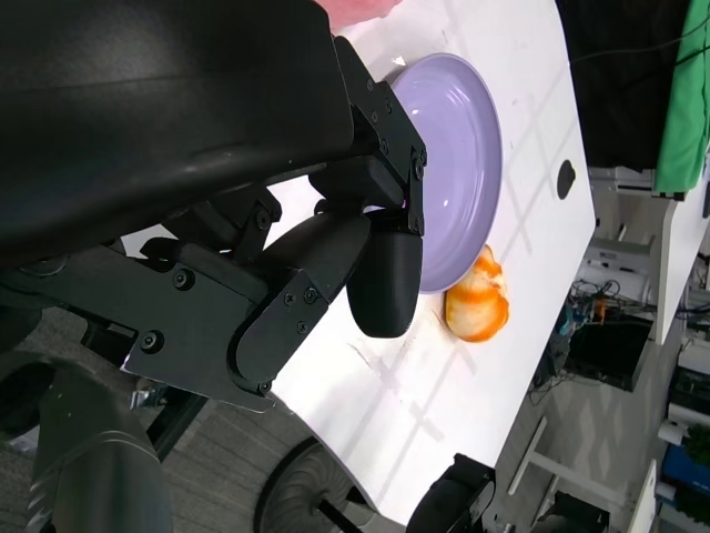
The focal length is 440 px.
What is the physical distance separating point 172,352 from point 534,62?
59.5 cm

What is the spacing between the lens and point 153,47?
6.1 centimetres

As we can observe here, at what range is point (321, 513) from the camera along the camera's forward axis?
5.022ft

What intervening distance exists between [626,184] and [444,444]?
2.775 feet

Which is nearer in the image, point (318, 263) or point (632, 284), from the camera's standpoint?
point (318, 263)

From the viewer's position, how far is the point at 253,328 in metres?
0.10

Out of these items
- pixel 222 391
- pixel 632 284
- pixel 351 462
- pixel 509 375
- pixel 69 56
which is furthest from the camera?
pixel 632 284

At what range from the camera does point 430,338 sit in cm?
47.5

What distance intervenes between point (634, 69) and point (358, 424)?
33.22 inches

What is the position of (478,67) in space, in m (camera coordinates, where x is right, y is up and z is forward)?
(0.122, 0.207, 0.454)

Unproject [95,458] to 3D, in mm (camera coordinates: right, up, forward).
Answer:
(-247, -179, 406)

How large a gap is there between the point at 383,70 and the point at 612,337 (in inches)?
122.00

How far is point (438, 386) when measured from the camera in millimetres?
507

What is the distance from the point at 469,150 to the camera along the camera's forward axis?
18.00 inches

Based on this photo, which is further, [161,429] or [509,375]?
[161,429]

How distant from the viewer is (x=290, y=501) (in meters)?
1.41

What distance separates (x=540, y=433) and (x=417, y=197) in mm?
3191

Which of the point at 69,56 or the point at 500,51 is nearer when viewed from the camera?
the point at 69,56

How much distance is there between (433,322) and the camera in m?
0.47

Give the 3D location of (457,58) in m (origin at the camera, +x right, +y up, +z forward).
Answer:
(0.086, 0.185, 0.389)

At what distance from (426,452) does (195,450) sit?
853 mm

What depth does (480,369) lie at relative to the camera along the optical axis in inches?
23.04

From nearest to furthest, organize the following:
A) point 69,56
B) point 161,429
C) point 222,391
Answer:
point 69,56, point 222,391, point 161,429
